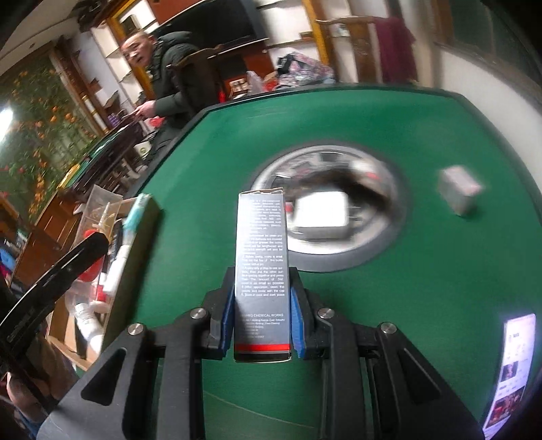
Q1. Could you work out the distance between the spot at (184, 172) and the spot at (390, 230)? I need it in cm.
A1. 37.2 centimetres

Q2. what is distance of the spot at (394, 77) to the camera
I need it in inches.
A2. 27.6 inches

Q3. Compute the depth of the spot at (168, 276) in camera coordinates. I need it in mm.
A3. 248 millimetres

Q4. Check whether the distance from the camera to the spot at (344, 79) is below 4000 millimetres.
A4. yes

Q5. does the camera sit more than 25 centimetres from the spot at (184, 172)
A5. yes

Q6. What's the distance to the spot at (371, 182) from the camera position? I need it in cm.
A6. 23.4 centimetres

